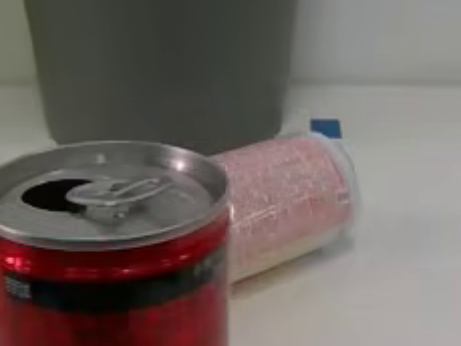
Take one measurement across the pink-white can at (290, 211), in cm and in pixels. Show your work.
True span ~ 5.2 cm
Opposite edges: (281, 137), (296, 259)
Span in pixels = sqrt((296 - 281)**2 + (259 - 137)**2) = 123 px
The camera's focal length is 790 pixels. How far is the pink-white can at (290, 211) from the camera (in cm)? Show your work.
Distance = focal length * true span / span in pixels = 790 * 5.2 / 123 = 33.4 cm
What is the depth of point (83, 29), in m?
0.443
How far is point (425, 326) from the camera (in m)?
0.298
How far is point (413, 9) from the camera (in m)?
0.576
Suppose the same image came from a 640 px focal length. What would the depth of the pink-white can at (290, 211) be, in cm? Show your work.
Distance = focal length * true span / span in pixels = 640 * 5.2 / 123 = 27.1 cm
